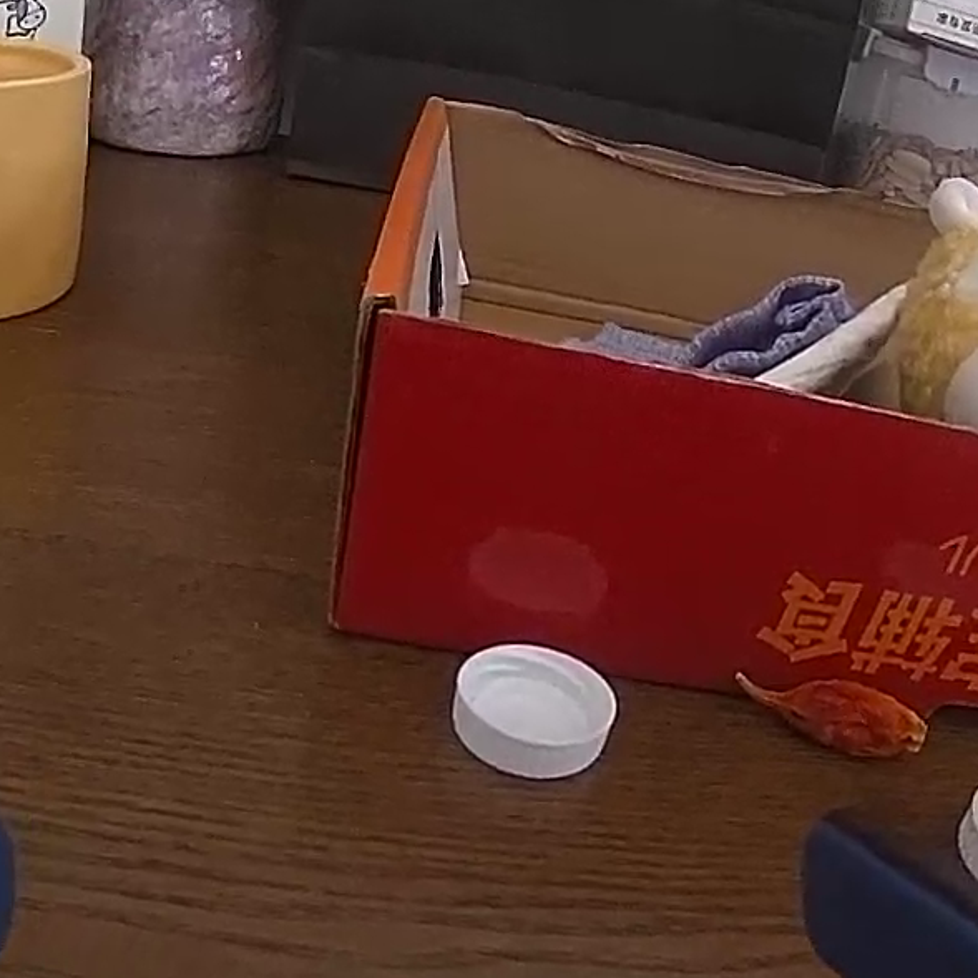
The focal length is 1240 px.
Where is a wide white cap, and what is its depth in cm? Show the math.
Position in the image: (532, 708)
Endpoints: (454, 697), (612, 728)
Span in the image = sqrt((612 - 454)^2 + (728 - 697)^2) = 161 px
Real span: about 2.9 cm
Distance from the camera = focal length * real span / span in the image = 1240 * 2.9 / 161 = 22.3 cm
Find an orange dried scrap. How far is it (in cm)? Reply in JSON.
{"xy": [845, 714], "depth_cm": 23.7}
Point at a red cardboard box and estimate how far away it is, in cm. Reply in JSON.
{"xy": [615, 512], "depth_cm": 23.0}
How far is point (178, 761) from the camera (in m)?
0.212
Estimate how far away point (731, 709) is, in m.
0.249
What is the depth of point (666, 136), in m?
0.555
